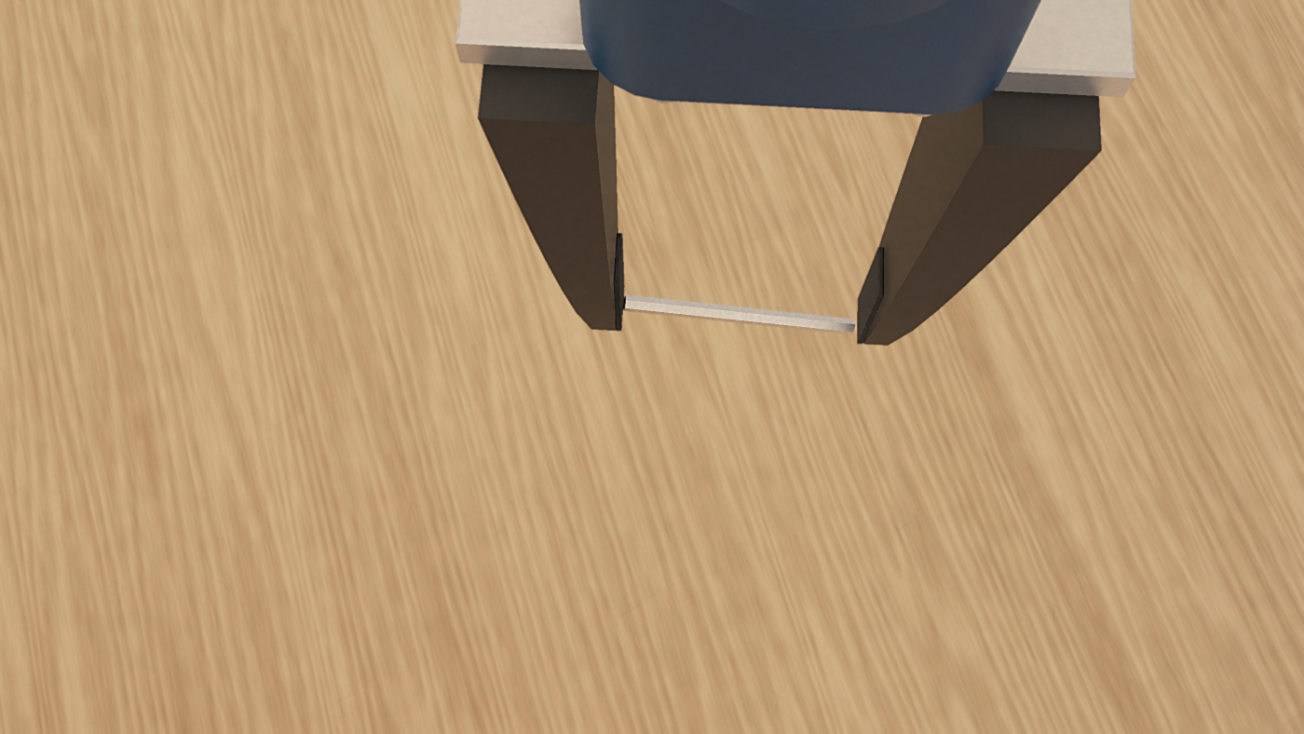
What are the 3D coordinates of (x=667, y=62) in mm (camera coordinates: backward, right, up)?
(-170, 2, 37)

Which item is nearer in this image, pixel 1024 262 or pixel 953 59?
pixel 953 59

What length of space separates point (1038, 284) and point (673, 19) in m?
1.411

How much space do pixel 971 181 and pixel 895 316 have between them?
0.070m

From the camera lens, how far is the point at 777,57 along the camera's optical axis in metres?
0.167

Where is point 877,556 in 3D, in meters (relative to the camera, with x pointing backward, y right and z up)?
(-1.399, 0.228, -0.191)

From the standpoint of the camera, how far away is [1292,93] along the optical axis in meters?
1.599

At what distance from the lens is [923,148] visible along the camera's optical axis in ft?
0.762

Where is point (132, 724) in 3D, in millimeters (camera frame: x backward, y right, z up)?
(-1328, -497, -342)

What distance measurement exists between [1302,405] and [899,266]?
1374 mm

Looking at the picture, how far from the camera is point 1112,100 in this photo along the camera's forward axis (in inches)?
62.68

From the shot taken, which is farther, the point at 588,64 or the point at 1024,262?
the point at 1024,262

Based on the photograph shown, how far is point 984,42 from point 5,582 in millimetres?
1411

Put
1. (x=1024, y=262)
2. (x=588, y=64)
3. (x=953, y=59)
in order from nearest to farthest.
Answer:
(x=953, y=59)
(x=588, y=64)
(x=1024, y=262)

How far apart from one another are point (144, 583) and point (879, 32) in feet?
4.426

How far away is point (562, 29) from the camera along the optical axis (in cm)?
18.5

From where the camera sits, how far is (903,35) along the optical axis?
16.1 centimetres

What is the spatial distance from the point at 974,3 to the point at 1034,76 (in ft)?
0.110

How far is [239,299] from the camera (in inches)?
58.47

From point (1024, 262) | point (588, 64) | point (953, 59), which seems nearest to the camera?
point (953, 59)

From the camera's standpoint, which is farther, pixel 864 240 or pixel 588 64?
pixel 864 240

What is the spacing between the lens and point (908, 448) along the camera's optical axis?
144.0cm

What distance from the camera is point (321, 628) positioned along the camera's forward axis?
1363 millimetres
